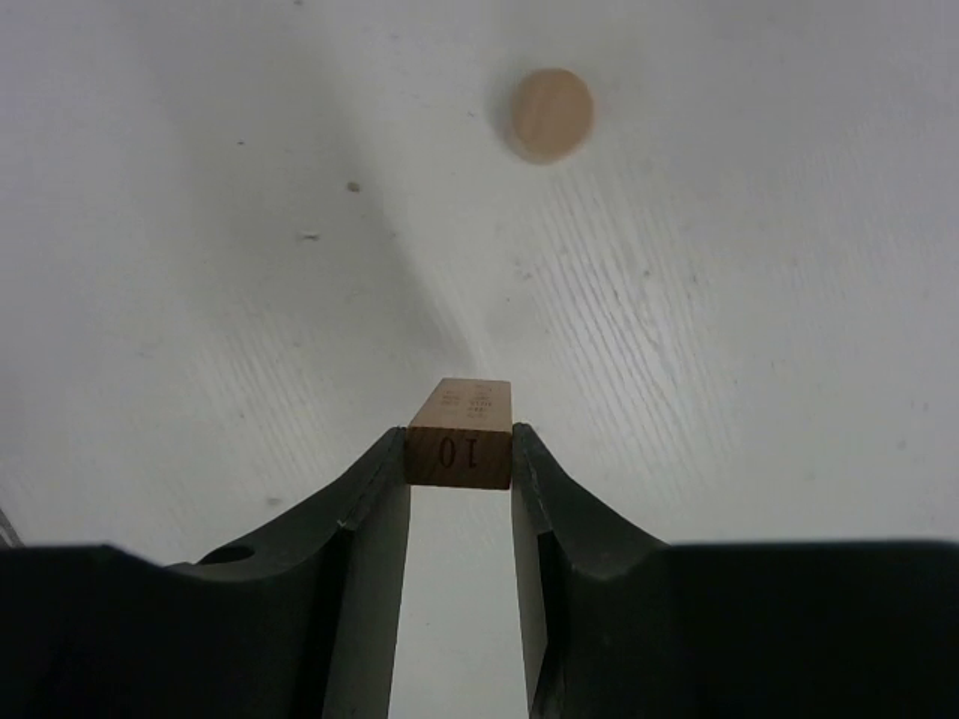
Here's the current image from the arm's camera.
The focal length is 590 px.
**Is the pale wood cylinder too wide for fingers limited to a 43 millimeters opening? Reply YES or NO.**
NO

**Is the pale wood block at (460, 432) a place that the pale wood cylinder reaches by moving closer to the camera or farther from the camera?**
closer

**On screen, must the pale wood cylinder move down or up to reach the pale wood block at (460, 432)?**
down

